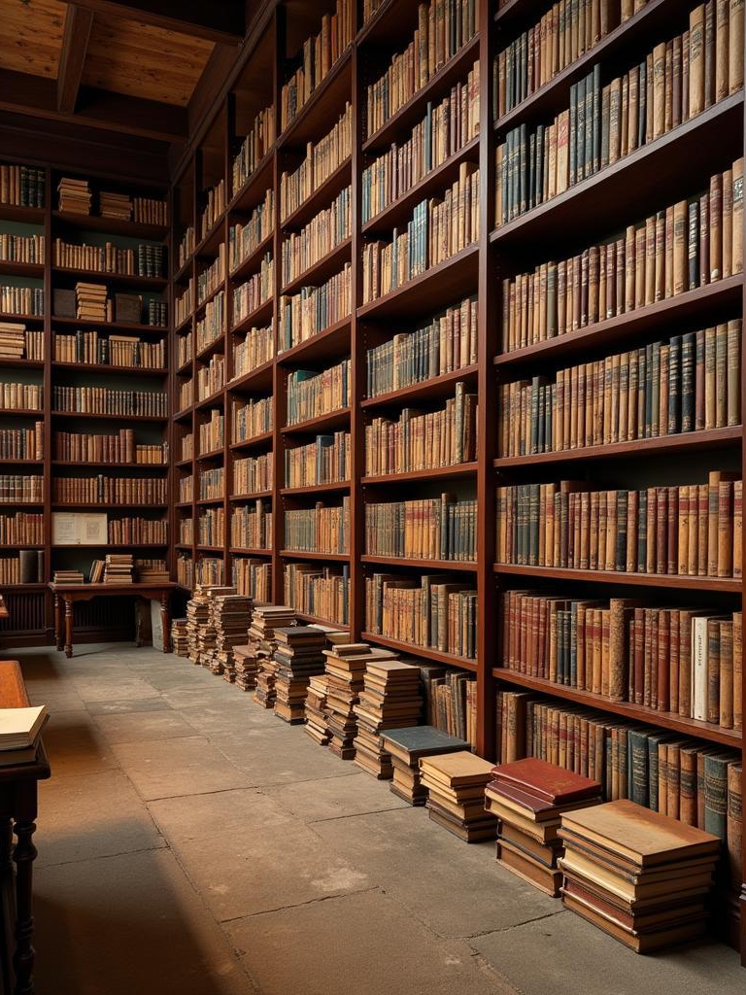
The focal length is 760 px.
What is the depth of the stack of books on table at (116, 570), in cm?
683.2
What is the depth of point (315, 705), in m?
3.750
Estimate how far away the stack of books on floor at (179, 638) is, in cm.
638.3
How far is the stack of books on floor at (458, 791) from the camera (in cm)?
256.1
